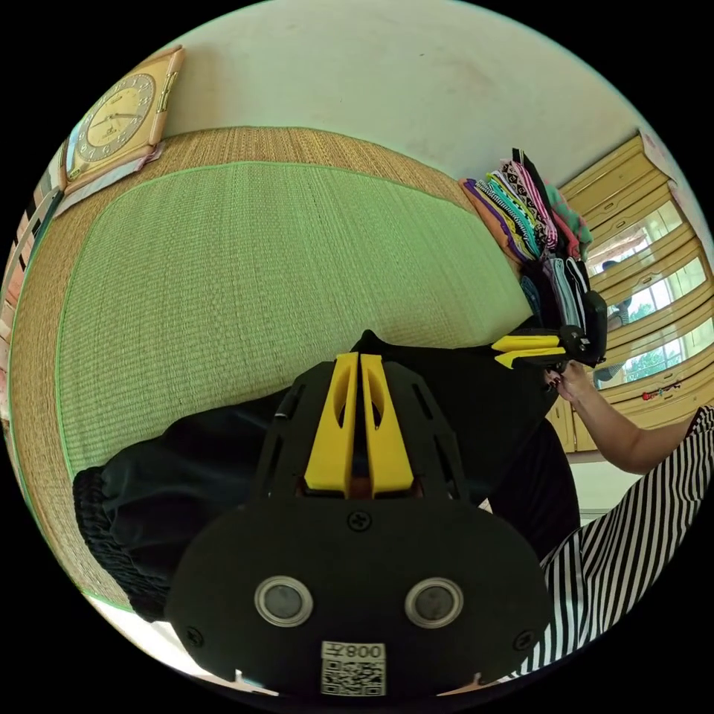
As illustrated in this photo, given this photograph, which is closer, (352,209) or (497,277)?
(352,209)

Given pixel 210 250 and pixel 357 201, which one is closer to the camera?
pixel 210 250

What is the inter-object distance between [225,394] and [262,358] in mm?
62

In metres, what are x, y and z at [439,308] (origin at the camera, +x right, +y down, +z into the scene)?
(0.160, -0.109, 0.392)

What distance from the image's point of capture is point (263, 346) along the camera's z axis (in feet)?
0.796

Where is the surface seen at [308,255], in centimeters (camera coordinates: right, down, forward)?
(-8.0, -16.8, 29.7)

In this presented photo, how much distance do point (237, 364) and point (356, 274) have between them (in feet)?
0.750

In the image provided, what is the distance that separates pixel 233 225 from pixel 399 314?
0.315 metres

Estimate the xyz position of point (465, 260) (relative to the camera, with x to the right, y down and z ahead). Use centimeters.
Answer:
(29.9, -28.6, 50.0)

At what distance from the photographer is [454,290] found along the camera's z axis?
432 mm

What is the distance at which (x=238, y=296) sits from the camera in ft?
0.791

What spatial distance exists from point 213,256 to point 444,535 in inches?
14.24

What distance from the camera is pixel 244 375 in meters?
0.225

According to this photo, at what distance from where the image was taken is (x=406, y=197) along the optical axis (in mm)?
471

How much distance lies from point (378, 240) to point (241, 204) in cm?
26.9

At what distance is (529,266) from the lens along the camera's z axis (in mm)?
622

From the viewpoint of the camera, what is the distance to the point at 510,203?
0.587 metres

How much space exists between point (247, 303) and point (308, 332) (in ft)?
0.299

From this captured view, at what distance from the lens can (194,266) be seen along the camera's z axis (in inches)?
8.66

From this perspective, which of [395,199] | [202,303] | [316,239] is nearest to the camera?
[202,303]

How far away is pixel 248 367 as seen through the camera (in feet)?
0.754

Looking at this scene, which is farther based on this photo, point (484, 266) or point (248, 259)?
point (484, 266)

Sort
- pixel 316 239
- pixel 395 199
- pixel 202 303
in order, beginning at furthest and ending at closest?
pixel 395 199
pixel 316 239
pixel 202 303
